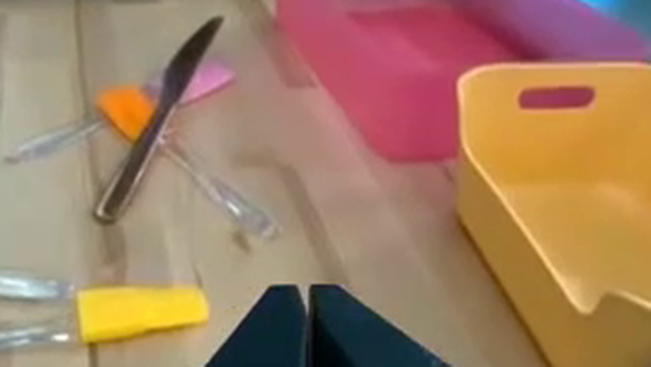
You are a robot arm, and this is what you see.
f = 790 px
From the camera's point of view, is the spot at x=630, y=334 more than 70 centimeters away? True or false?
False.

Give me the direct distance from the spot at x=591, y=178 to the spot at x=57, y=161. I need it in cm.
32.2 centimeters.

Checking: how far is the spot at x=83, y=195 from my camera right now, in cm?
43.3 centimeters.

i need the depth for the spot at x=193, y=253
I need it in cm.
40.4 centimeters.

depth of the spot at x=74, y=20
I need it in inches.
24.8 inches.

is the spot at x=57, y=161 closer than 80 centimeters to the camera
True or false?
True.

